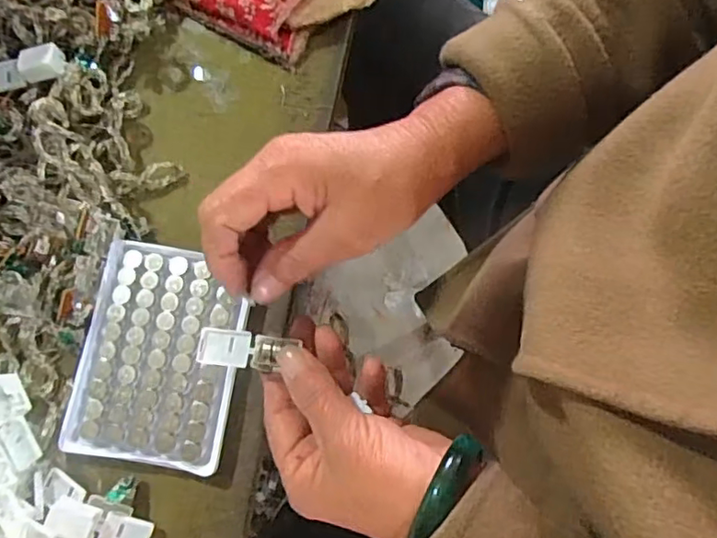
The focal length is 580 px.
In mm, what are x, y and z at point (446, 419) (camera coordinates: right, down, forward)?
(70, 120, 461)

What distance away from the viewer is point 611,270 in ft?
0.798

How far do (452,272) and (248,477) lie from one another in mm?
247

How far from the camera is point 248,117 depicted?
39.3cm

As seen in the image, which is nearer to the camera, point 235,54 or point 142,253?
point 142,253

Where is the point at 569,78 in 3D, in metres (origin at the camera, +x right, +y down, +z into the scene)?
(0.101, -0.091, 0.280)

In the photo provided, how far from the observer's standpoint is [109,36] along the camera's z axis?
0.374 meters

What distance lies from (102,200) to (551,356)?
0.283m

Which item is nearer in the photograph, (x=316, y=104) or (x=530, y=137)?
(x=530, y=137)

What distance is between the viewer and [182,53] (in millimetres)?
406

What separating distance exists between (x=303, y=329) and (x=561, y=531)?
0.524 feet

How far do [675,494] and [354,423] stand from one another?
13.7 centimetres

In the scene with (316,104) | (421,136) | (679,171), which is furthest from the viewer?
(316,104)

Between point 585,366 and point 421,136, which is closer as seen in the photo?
point 585,366

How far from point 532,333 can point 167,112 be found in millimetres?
288

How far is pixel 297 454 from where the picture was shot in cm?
29.3

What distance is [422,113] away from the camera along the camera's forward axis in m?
0.296

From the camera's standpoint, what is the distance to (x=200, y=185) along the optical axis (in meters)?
0.385

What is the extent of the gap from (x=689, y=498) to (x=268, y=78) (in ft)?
1.117

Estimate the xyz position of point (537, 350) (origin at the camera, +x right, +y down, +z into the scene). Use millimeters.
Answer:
(74, 34, 239)

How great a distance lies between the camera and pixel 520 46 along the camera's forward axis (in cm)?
28.1

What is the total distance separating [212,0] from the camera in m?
0.396

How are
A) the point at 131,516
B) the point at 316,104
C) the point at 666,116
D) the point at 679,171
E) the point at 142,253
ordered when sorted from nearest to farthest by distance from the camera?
1. the point at 679,171
2. the point at 666,116
3. the point at 131,516
4. the point at 142,253
5. the point at 316,104
